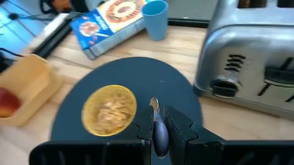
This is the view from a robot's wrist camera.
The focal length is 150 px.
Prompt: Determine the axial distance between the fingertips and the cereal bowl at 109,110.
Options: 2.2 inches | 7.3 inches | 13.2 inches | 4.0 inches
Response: 7.3 inches

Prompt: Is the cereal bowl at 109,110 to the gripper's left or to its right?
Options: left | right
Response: left

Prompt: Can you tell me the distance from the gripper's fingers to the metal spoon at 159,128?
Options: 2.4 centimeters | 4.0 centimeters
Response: 2.4 centimeters

